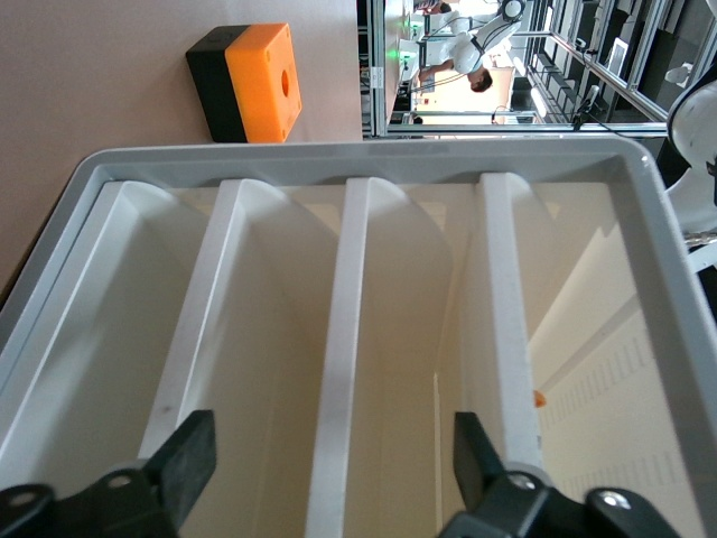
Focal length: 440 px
Work out whether the spot at pixel (473, 280) or the spot at pixel (177, 283) is the more distant one. The spot at pixel (177, 283)
does the spot at pixel (492, 349) sit further than 400mm away from the lens
(Y/N) N
Where along the depth axis is the spot at pixel (242, 425), counting from the camera in mm? Around 223mm
Report the depth value at the spot at pixel (521, 391). Use mm. Around 157mm
